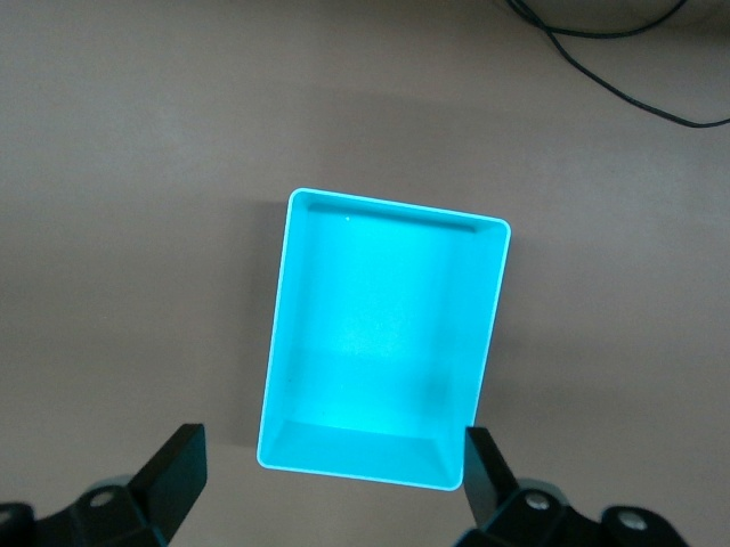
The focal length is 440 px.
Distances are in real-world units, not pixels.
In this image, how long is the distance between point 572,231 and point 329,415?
40.3 cm

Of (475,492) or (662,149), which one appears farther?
(662,149)

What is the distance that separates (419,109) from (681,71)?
1.103ft

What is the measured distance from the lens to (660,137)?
56.2 cm

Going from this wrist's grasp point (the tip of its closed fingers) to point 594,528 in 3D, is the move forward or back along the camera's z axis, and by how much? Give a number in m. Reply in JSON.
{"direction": "back", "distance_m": 0.063}

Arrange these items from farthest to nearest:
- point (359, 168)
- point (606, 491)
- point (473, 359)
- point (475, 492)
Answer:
point (606, 491), point (359, 168), point (473, 359), point (475, 492)

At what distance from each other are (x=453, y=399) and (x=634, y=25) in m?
0.521

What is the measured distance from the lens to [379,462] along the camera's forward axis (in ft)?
1.746

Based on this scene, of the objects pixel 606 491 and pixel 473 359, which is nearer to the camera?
pixel 473 359

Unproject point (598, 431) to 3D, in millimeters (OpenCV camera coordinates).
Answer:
(318, 216, 605)

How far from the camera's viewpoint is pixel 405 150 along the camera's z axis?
557 millimetres

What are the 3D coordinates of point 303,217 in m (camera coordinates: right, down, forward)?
(-0.078, -0.071, 0.541)

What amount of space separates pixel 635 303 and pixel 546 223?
0.540 ft

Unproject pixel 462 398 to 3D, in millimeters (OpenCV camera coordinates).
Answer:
(114, 148, 530)

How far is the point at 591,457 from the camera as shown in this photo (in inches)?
23.95

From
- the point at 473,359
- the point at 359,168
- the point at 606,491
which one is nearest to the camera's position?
the point at 473,359

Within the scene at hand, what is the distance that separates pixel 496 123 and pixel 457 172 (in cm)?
7.8

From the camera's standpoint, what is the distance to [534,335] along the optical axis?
58.8 centimetres

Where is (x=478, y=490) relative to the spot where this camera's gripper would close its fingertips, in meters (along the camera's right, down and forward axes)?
(0.043, 0.003, -0.036)

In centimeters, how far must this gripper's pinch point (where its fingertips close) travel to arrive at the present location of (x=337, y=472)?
37.7

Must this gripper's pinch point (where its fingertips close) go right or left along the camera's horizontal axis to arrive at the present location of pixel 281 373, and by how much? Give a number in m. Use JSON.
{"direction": "left", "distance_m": 0.094}

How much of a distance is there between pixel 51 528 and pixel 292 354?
1.571 ft

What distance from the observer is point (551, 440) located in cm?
60.4

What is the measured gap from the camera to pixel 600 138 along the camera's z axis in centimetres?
56.1

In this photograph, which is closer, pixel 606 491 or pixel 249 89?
pixel 249 89

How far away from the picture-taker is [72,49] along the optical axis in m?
0.535

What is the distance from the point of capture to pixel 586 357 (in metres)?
0.593
